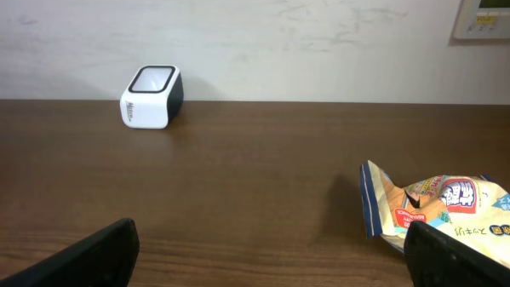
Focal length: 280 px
Taken left-right from the claw, the crinkled snack packet is located 7.7 inches to the right.
The axial distance from the jaws to the crinkled snack packet is 6.1 inches.
